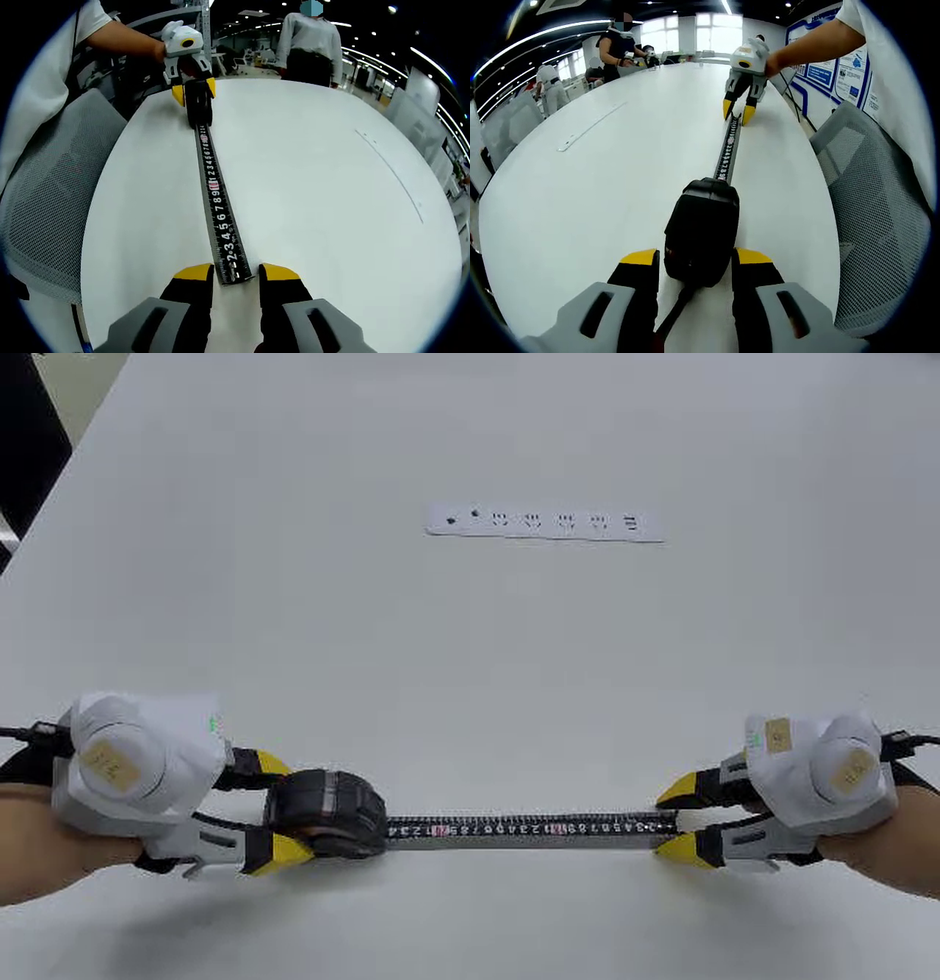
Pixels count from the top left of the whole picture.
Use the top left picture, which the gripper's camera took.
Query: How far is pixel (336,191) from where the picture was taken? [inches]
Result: 6.9 in or so.
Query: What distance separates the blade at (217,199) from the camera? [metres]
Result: Roughly 0.162 m from the viewpoint.
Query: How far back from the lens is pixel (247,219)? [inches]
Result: Roughly 6.1 in.
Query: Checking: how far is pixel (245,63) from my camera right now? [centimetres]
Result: Looks like 371.3 cm.
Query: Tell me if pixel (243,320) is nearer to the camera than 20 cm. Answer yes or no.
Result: yes
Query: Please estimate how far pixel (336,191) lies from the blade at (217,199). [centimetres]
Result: Roughly 15.2 cm in a straight line.
